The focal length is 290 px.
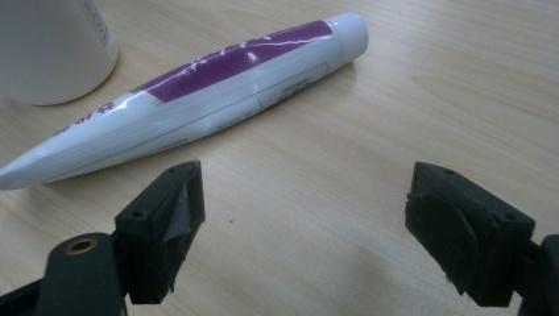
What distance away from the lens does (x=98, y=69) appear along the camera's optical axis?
0.174 meters

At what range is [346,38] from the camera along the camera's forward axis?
163mm

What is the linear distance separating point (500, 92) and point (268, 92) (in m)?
0.144

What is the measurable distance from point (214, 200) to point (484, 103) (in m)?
0.168

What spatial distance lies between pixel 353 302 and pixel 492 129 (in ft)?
0.412

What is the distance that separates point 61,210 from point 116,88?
80mm

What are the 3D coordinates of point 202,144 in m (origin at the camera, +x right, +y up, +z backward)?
(-0.042, 0.008, -0.159)

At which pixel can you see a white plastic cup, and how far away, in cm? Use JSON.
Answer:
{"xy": [53, 45], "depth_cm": 14.6}

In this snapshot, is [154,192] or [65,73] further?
[65,73]

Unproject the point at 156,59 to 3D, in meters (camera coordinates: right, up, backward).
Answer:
(-0.083, 0.066, -0.193)

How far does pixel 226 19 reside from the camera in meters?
0.214

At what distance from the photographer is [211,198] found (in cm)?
14.3

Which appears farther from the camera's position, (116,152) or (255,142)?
(255,142)

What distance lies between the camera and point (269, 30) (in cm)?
20.6

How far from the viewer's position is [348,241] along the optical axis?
0.132 metres

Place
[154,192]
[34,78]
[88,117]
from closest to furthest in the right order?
1. [154,192]
2. [88,117]
3. [34,78]

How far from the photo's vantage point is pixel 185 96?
5.58 inches

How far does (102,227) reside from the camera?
13.6 centimetres

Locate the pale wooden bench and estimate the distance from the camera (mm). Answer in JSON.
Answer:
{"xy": [408, 84], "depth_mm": 179}

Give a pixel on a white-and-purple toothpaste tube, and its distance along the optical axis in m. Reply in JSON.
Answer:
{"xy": [198, 99], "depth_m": 0.144}
